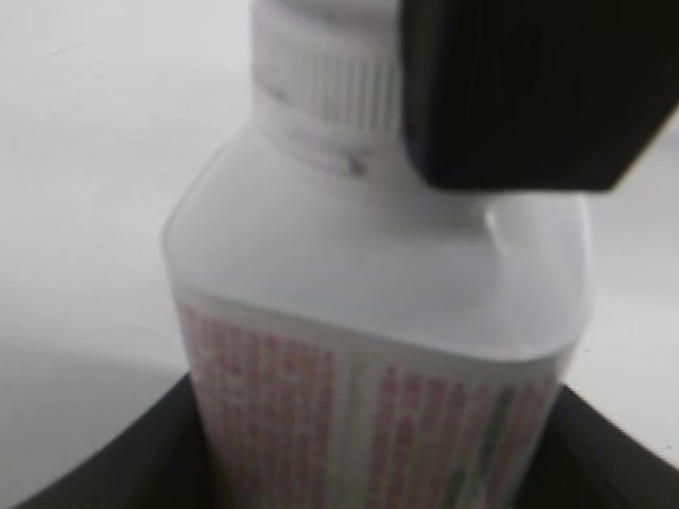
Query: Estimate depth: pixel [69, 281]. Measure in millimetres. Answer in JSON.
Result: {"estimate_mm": 193}
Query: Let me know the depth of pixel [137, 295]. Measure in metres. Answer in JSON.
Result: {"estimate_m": 0.193}
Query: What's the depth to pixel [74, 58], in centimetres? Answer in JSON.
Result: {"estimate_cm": 32.2}
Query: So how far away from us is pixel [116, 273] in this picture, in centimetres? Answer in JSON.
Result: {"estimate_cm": 19.9}
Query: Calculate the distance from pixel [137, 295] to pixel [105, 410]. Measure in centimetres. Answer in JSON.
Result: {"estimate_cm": 4.4}
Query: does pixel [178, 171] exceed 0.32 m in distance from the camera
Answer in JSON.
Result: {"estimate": false}
